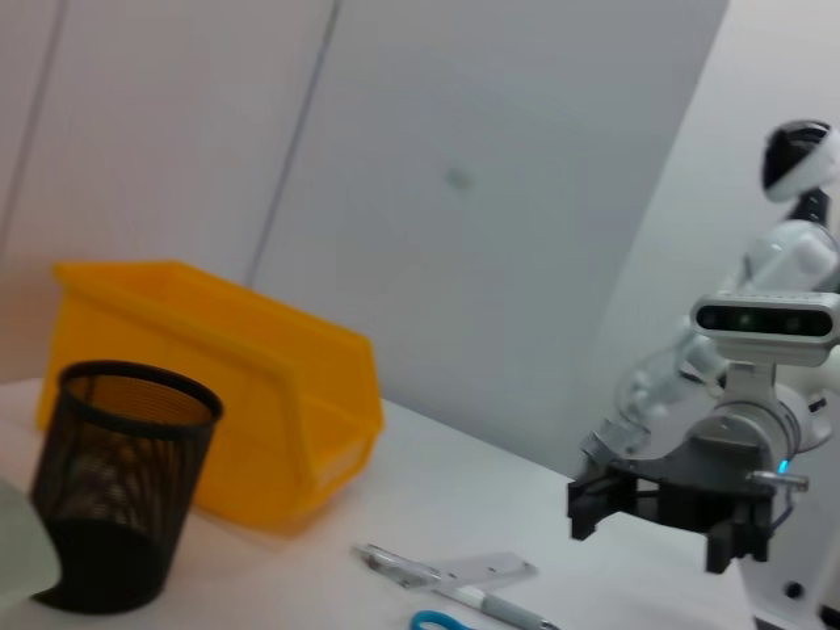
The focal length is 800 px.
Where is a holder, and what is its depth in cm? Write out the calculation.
Location: (117, 505)
Opposite edges: (35, 470), (189, 509)
Apparent span = sqrt((189 - 35)**2 + (509 - 470)**2) = 159 px
Physical span ~ 7.6 cm
Distance from the camera = focal length * physical span / apparent span = 800 * 7.6 / 159 = 38.2 cm
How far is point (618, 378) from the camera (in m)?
2.489
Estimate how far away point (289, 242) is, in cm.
92.9
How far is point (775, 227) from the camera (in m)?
2.051
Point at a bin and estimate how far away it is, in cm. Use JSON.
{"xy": [223, 379], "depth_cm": 50.3}
